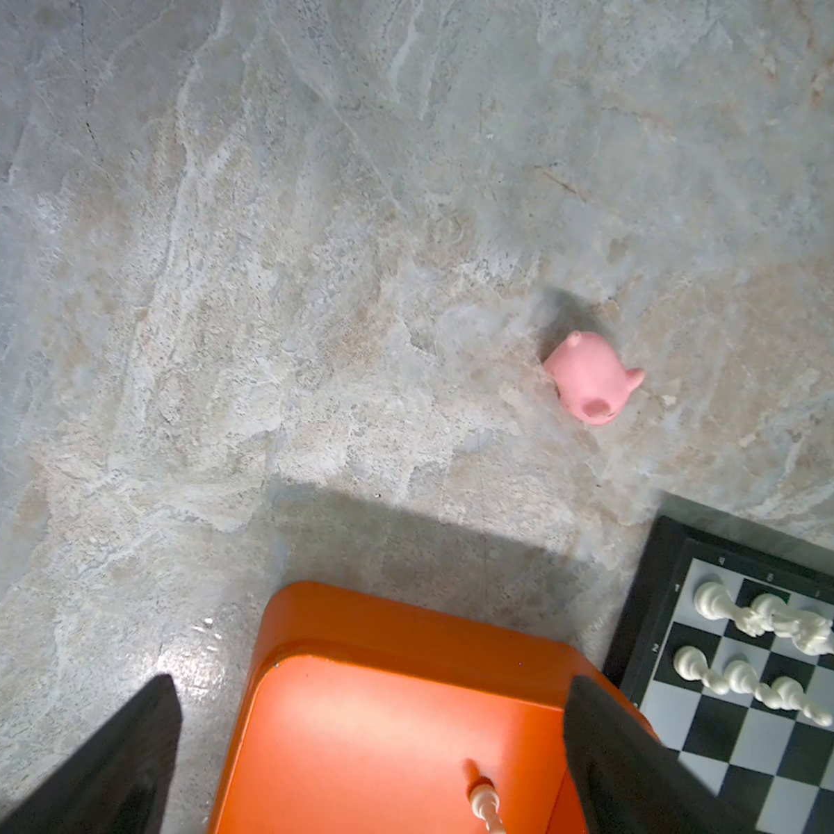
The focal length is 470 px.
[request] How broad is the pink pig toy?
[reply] 4 cm
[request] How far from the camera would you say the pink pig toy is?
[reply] 22 cm
